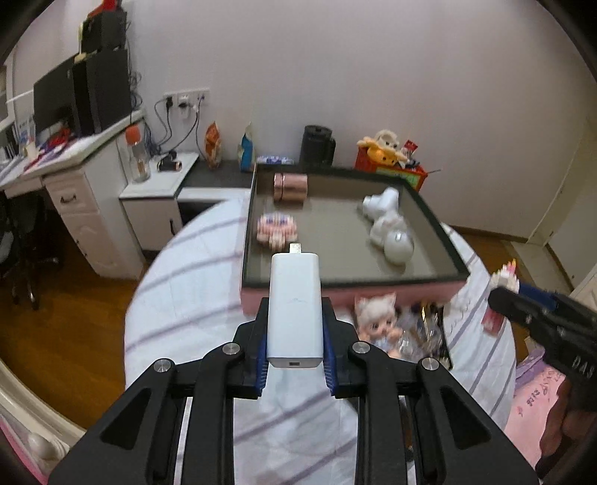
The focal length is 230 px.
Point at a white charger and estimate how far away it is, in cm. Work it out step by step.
Location: (295, 319)
Endpoints: (268, 305), (321, 305)
Size in pixels = 321 − 268 = 53 px
True size ≈ 2.2 cm
Distance from the camera = focal length × true size ÷ size in pixels = 230 × 2.2 ÷ 53 = 9.5 cm
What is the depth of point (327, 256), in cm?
30.2
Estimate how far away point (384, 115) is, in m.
0.98
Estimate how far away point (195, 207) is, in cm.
90.8
